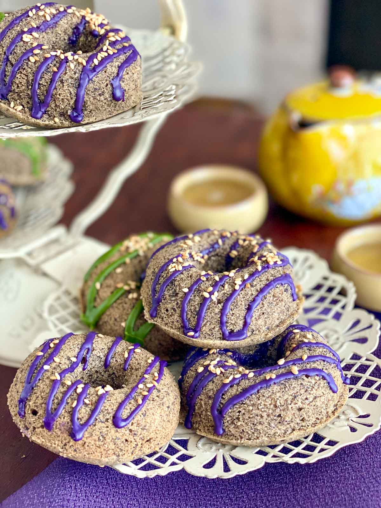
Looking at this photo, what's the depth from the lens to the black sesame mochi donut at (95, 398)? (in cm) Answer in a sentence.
From the lens, the black sesame mochi donut at (95, 398) is about 37.9 centimetres away.

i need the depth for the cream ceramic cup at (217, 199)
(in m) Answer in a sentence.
Looking through the camera, the cream ceramic cup at (217, 199) is about 0.581 metres away.

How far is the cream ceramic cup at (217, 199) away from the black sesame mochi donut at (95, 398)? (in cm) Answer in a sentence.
Between the cream ceramic cup at (217, 199) and the black sesame mochi donut at (95, 398), the distance is 23.3 centimetres.

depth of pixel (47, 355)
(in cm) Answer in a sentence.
Pixel (47, 355) appears at a camera distance of 39.8 centimetres.

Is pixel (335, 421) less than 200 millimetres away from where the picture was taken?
No.

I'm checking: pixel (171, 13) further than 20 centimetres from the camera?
Yes.

